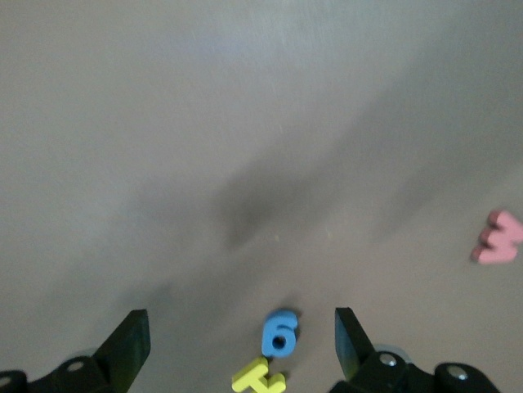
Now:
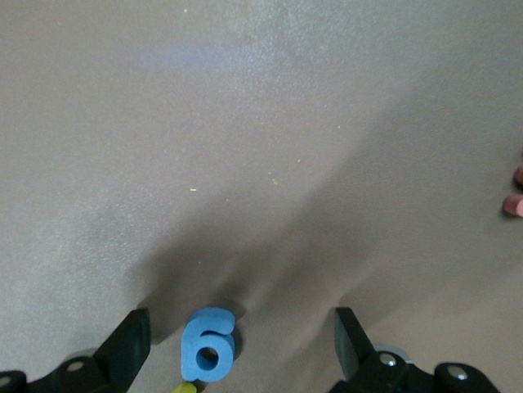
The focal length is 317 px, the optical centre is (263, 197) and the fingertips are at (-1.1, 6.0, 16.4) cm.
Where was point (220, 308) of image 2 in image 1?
[288, 310]
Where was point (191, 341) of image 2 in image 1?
[270, 331]
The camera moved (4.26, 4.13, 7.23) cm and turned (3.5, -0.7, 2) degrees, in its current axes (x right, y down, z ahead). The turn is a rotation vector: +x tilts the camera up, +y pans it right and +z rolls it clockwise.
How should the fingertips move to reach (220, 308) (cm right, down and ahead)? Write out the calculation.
In image 1: (288, 310)
Lens distortion: small
Corrected for the turn = (288, 310) rotated by (-3.5, 0.7, -2) degrees = (297, 331)
Disparity in x = 297 − 220 = 77 px
Pixels from centre = 297 − 263 = 34 px
Depth = (focal length × move right − pixels from centre × move ahead) ÷ disparity = (317 × 4.26 − 34 × 7.23) ÷ 77 = (1350.42 − 245.82) ÷ 77 = 1104.6 ÷ 77 = 14.3 cm
Right of the camera = (x − centre x) × depth ÷ focal length = (220 − 263) × 14.3 ÷ 317 = -1.9 cm
Down from the camera = (y − centre y) × depth ÷ focal length = (308 − 197) × 14.3 ÷ 317 = 5.0 cm
From the fingertips = (right, down, depth) − fingertips = (-1.9, 5.0, 14.3) − (-1.1, 6.0, 16.4) = (-0.8, -1.0, -2.1) cm
If I closed now, would that point be between the fingertips? maybe
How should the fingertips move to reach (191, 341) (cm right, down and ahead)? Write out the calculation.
In image 1: (270, 331)
Lens distortion: small
Corrected for the turn = (270, 331) rotated by (-3.5, 0.7, -2) degrees = (279, 354)
Disparity in x = 279 − 191 = 88 px
Pixels from centre = 279 − 263 = 16 px
Depth = (focal length × move right − pixels from centre × move ahead) ÷ disparity = (317 × 4.26 − 16 × 7.23) ÷ 88 = (1350.42 − 115.68) ÷ 88 = 1234.74 ÷ 88 = 14.0 cm
Right of the camera = (x − centre x) × depth ÷ focal length = (191 − 263) × 14.0 ÷ 317 = -3.2 cm
Down from the camera = (y − centre y) × depth ÷ focal length = (341 − 197) × 14.0 ÷ 317 = 6.4 cm
From the fingertips = (right, down, depth) − fingertips = (-3.2, 6.4, 14.0) − (-1.1, 6.0, 16.4) = (-2.1, 0.4, -2.4) cm
If I closed now, would that point be between the fingertips? maybe
